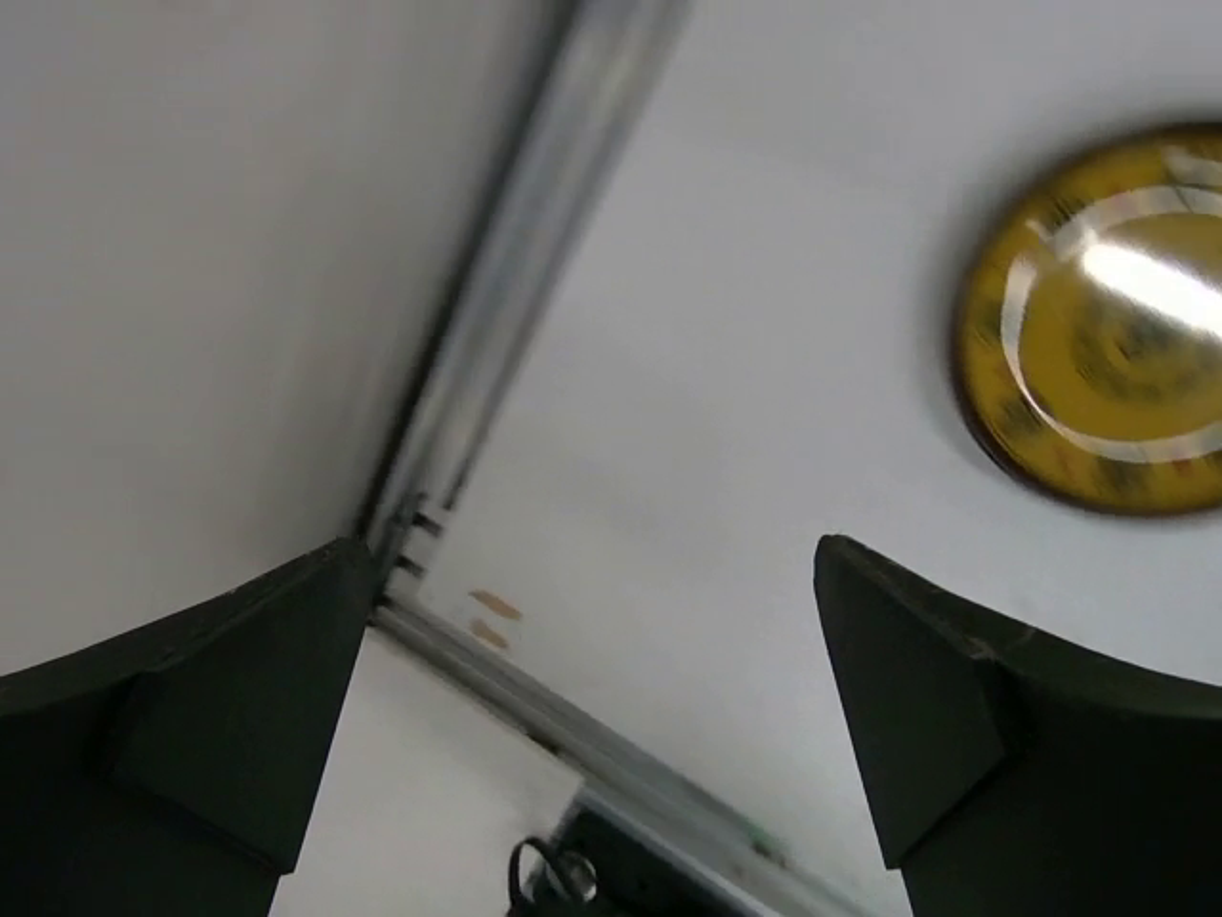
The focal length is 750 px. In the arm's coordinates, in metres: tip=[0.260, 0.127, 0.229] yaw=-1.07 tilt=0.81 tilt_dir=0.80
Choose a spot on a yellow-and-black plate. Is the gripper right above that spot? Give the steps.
Yellow-and-black plate: at (1089, 316)
Where the gripper would land: (741, 450)
Error right in the image ≈ 0.140 m
Error up in the image ≈ 0.057 m
Image right, in the arm's axes = (cos(yaw), sin(yaw)) = (cos(-1.07), sin(-1.07)) = (0.480, -0.877)
Image up, in the arm's axes = (-sin(yaw), cos(yaw)) = (0.877, 0.480)
Move = error right * image right + error up * image up = 0.140 * (0.480, -0.877) + 0.057 * (0.877, 0.480) = (0.117, -0.095) m
New position = tip + move = (0.260, 0.127) + (0.117, -0.095) = (0.377, 0.032) m
Length of the move = sqrt(0.117^2 + (-0.095)^2) = 0.151 m
Lined up (within 0.02 m)? 0.151 >= 0.02, so no
